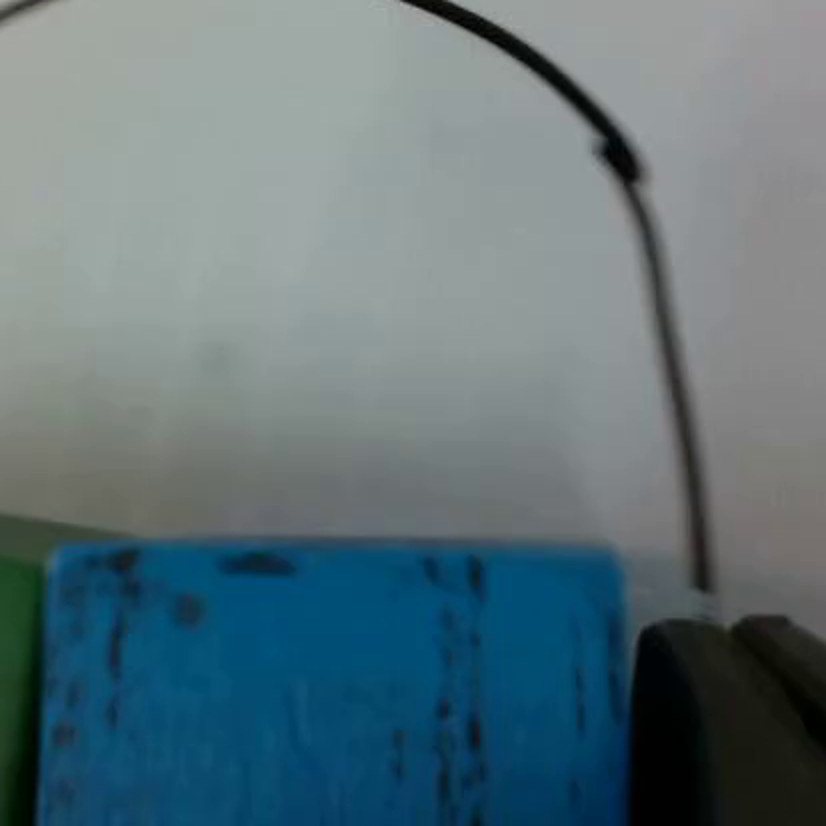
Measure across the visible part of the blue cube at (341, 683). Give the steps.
True size ≈ 5.0 cm
Endpoints: (45, 683), (627, 683)
Size in pixels = 627 - 45 = 582 px
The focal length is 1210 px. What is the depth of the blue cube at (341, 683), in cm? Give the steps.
Depth = focal length * true size / size in pixels = 1210 * 5.0 / 582 = 10.4 cm
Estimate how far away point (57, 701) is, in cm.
10.8
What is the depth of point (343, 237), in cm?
16.5
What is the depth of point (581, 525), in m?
0.15
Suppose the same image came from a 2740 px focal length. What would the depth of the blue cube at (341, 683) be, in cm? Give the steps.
Depth = focal length * true size / size in pixels = 2740 * 5.0 / 582 = 23.5 cm
